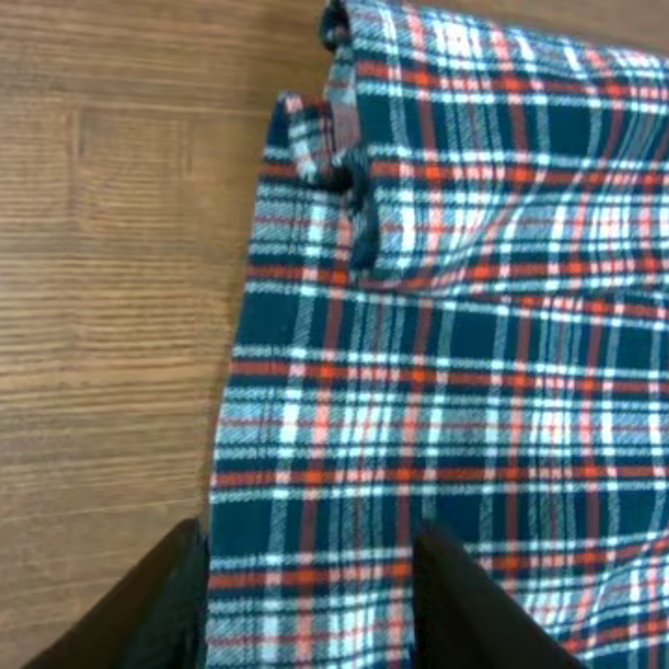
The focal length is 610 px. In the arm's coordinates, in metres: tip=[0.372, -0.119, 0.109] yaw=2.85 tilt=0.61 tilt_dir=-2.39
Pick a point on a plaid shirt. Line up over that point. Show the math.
Plaid shirt: at (556, 335)
Going straight down, the gripper lands at: (196, 452)
Gap right in the image ≈ 0.150 m
Gap up in the image ≈ 0.046 m
Image right, in the arm's axes = (cos(yaw), sin(yaw)) = (cos(2.85), sin(2.85)) = (-0.958, 0.287)
Image up, in the arm's axes = (-sin(yaw), cos(yaw)) = (-0.287, -0.958)
Move = gap right × image right + gap up × image up = 0.150 × (-0.958, 0.287) + 0.046 × (-0.287, -0.958) = (-0.157, -0.001) m
New position = tip + move = (0.372, -0.119) + (-0.157, -0.001) = (0.215, -0.120) m
Distance to move = √((-0.157)² + (-0.001)²) = 0.157 m
Lined up before the move (within 0.02 m)? 0.157 ≥ 0.02, so no
